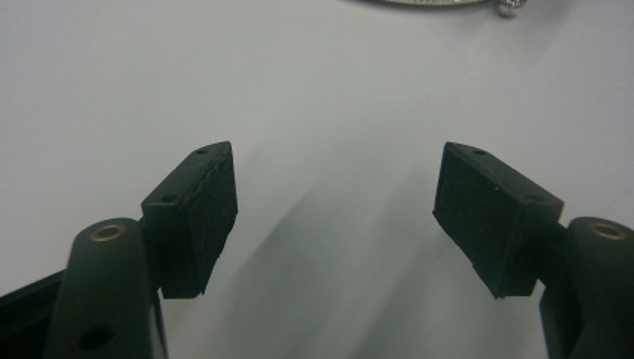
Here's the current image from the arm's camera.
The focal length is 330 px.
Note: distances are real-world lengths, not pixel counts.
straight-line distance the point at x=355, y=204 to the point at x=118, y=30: 17.2 cm
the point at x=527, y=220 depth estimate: 6.9 cm
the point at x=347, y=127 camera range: 13.6 cm
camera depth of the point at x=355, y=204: 11.8 cm
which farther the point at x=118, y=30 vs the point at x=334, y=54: the point at x=118, y=30
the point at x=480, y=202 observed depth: 8.1 cm
